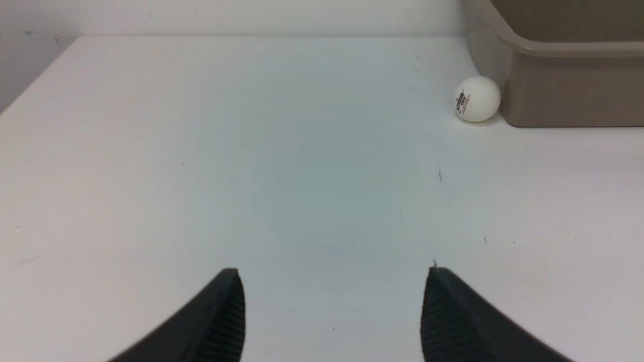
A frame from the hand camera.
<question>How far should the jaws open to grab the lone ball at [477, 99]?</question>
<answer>1.5 in</answer>
